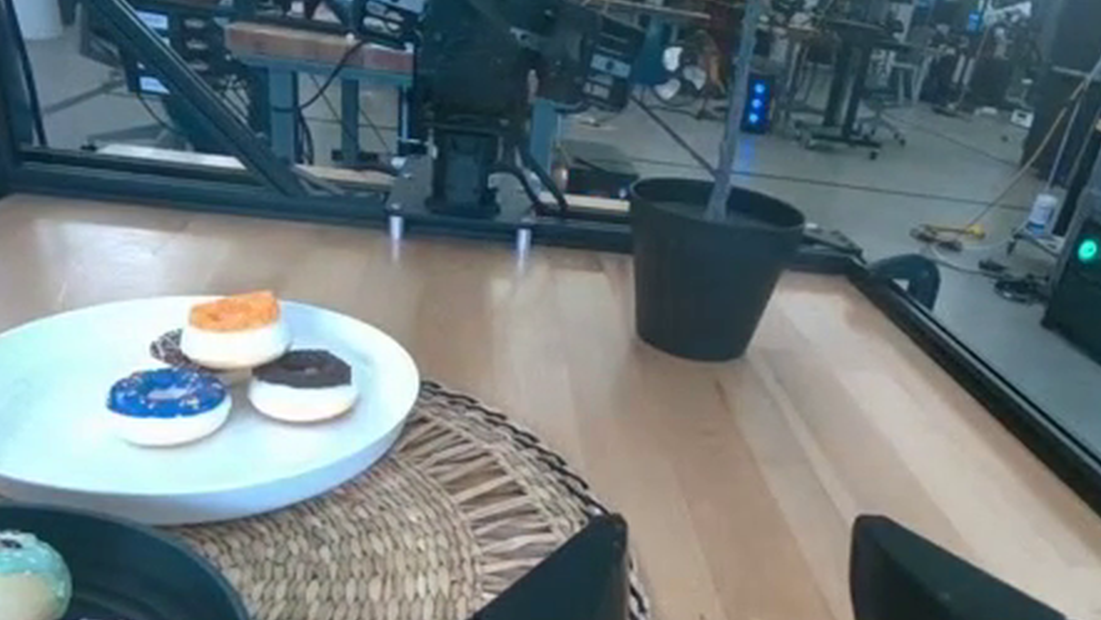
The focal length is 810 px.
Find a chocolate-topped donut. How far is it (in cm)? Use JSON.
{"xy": [310, 367], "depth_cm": 39.9}
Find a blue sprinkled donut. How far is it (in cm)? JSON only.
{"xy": [170, 392], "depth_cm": 35.8}
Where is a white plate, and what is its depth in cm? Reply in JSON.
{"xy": [16, 407], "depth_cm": 35.9}
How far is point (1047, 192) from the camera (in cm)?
411.1
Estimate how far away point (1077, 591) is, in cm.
38.9
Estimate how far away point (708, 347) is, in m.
0.543
